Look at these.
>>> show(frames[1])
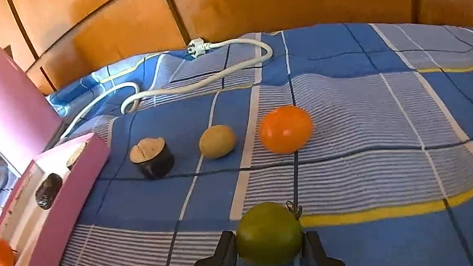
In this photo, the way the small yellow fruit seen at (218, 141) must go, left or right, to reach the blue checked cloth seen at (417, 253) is right.
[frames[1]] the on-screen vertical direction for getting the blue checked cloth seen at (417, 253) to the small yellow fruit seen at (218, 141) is up
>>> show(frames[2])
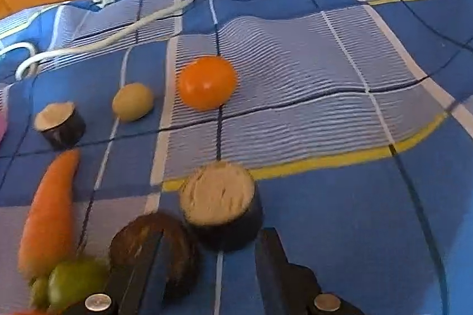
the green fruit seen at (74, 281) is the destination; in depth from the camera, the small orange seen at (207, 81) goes closer
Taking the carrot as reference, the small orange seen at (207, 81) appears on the right side in the photo.
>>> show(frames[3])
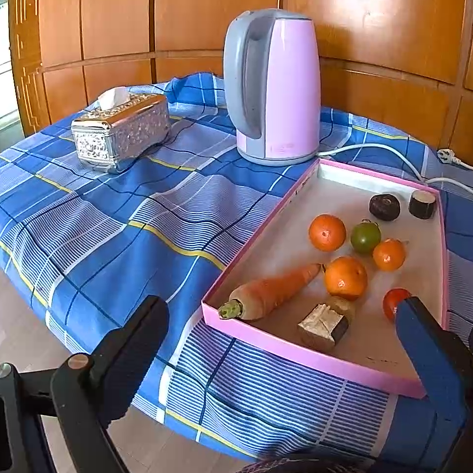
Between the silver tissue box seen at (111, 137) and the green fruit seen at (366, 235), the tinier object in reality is the green fruit.
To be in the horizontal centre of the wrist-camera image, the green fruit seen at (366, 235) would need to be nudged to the left.
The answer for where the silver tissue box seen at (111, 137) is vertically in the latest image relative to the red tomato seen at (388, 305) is up.
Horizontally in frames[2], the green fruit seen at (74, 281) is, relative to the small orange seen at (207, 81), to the left.
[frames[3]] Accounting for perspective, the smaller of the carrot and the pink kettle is the carrot.
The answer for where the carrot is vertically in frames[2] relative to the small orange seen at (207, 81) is down.
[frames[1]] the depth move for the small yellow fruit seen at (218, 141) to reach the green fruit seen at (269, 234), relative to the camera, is closer
